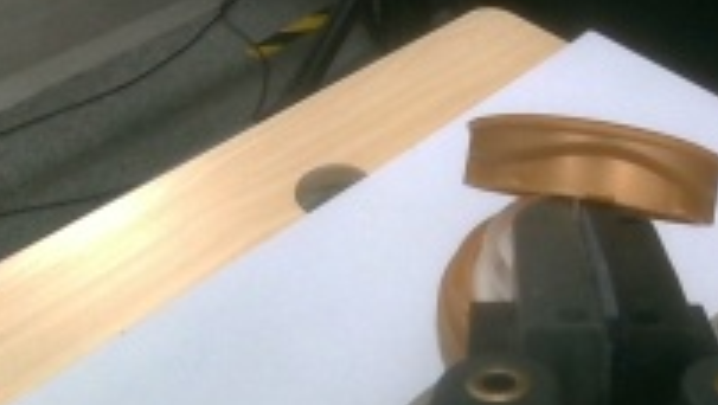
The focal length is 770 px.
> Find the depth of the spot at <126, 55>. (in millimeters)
Looks like 1715 millimeters.
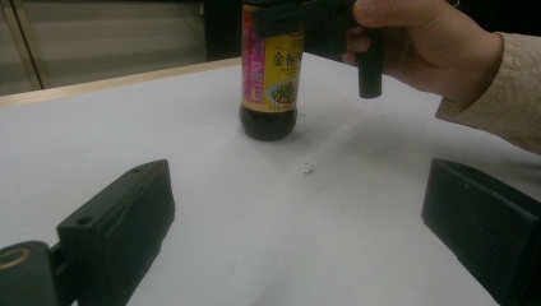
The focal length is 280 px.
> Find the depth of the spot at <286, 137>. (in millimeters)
Looks like 323 millimeters.
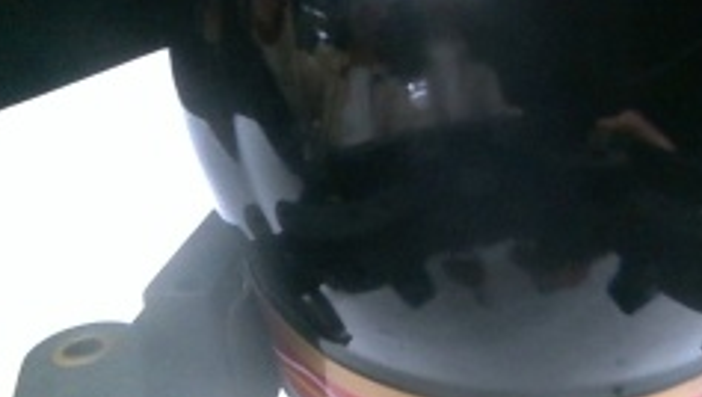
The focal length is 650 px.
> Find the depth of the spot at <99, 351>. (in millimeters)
Looks like 66 millimeters.
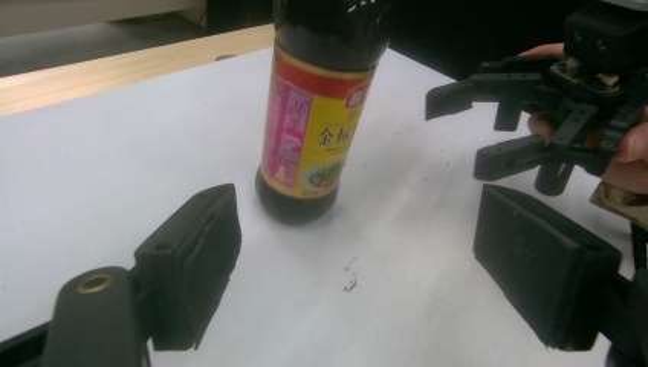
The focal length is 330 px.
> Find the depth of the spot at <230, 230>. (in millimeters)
Looks like 87 millimeters.
